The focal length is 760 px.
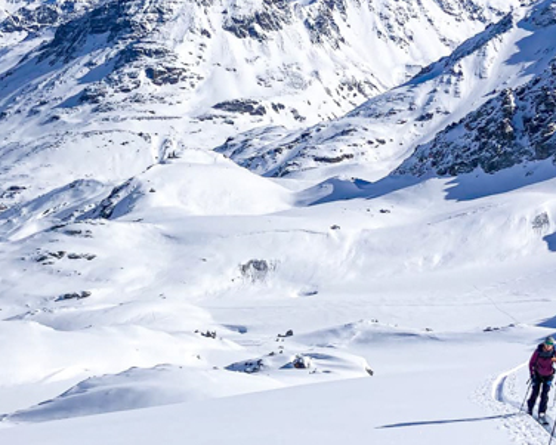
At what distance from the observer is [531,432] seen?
14254 millimetres

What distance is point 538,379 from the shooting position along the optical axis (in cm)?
1604

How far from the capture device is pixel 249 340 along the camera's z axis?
58.3 metres

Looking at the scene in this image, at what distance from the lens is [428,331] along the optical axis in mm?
52956

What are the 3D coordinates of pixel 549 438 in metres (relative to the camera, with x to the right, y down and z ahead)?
(4.91, 3.93, 13.01)

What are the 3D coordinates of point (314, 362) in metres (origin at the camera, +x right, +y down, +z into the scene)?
(1.76, 6.83, 36.43)

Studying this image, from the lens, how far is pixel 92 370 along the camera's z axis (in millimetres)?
44040

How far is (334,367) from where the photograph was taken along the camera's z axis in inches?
1436

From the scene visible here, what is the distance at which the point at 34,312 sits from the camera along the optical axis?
83.0m

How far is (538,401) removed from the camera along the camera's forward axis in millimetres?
17702

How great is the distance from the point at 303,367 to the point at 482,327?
27.9 meters

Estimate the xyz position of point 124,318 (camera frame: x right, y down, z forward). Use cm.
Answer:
(-1411, 917, 7350)

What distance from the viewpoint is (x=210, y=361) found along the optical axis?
48213 mm
